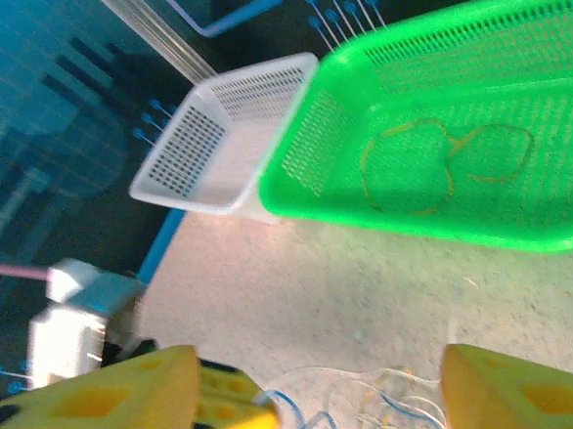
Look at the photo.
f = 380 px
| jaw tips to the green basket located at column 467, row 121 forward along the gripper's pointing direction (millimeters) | 381 |
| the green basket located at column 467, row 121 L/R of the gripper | right |
